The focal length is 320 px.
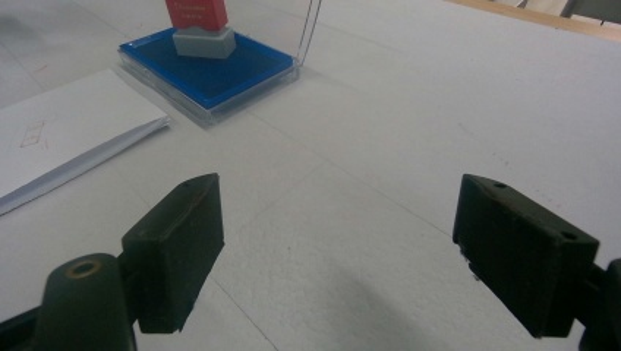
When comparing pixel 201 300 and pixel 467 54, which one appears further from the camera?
pixel 467 54

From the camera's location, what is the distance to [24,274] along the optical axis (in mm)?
145

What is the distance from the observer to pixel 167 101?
0.779 ft

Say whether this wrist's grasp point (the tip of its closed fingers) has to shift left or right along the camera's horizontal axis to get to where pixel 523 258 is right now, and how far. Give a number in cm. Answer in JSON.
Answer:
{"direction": "right", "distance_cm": 4.0}

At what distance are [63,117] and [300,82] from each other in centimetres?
16.9

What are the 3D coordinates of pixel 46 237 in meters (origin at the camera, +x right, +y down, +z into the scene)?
(-0.132, 0.031, 0.158)

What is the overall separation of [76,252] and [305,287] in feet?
0.370

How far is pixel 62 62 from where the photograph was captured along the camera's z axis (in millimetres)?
286

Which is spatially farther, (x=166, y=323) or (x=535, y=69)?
(x=535, y=69)

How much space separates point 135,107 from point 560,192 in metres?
0.273

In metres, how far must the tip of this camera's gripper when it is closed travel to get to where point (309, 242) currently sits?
0.050

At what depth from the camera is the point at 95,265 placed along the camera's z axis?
63mm

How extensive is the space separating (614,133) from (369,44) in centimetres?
19.5

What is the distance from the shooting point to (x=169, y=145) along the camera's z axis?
0.203m

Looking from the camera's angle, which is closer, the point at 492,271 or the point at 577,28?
the point at 492,271

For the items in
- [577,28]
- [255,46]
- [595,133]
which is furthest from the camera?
[577,28]

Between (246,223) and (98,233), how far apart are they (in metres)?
0.075

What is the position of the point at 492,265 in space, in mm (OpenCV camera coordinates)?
(47, 23, 81)

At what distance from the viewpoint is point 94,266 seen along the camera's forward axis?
6.3 centimetres

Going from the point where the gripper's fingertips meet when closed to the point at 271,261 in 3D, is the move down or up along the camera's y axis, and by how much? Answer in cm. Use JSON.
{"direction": "down", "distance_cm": 3.1}

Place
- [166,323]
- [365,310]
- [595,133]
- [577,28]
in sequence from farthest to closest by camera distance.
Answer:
[577,28] > [595,133] > [365,310] > [166,323]

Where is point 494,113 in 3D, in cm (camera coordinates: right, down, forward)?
(13.2, -4.5, 22.5)

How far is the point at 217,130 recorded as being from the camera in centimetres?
21.3

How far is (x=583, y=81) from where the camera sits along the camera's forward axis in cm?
25.2

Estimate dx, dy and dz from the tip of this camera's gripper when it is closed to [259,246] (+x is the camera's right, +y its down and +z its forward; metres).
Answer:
(-0.033, 0.026, 0.041)

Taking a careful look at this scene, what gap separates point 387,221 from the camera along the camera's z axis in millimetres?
163

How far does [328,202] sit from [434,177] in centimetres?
6.4
